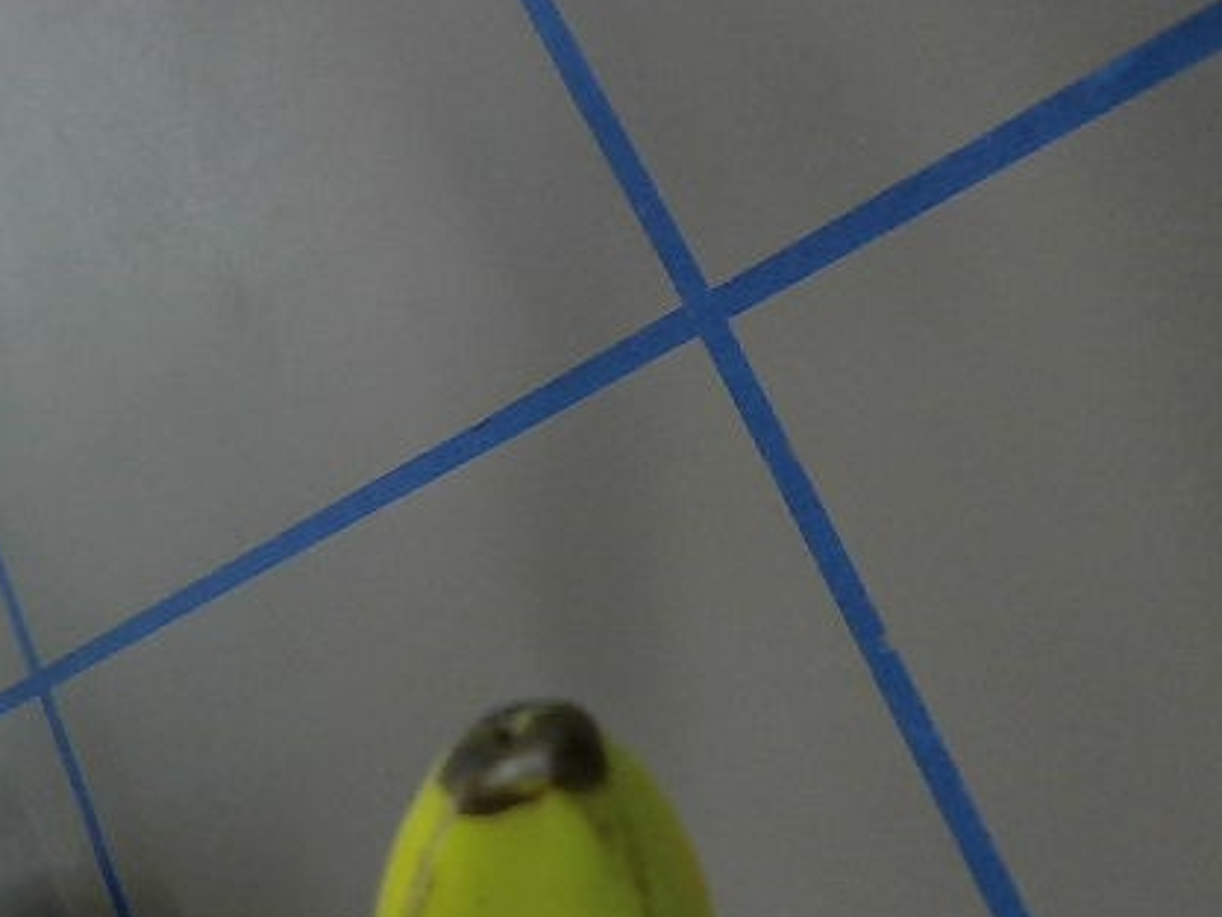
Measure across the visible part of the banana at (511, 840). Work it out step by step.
Real size ≈ 3.1 cm
Edge pixels: (395, 840), (685, 840)
Size in the image = 685 − 395 = 290 px
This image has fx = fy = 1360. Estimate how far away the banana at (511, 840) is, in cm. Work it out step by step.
Distance from the camera = focal length × real size / size in the image = 1360 × 3.1 / 290 = 14.5 cm
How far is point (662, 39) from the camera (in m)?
0.40
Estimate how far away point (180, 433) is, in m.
0.55
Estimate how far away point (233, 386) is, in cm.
53.0
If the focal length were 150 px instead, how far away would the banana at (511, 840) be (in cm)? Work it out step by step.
Distance from the camera = focal length × real size / size in the image = 150 × 3.1 / 290 = 1.6 cm
